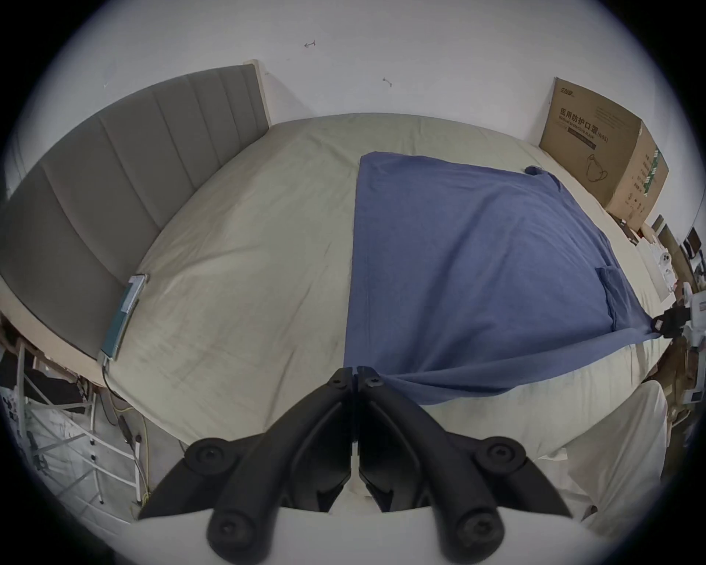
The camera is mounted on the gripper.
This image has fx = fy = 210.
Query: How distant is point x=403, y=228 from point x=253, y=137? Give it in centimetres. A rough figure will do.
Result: Roughly 80cm.
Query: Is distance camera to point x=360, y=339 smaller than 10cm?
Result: No.
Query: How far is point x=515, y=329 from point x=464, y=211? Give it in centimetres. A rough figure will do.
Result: Roughly 20cm.
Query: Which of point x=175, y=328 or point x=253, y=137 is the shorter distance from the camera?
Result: Point x=175, y=328.
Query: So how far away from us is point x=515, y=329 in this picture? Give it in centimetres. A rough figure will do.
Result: Roughly 17cm.
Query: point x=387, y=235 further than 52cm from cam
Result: No.
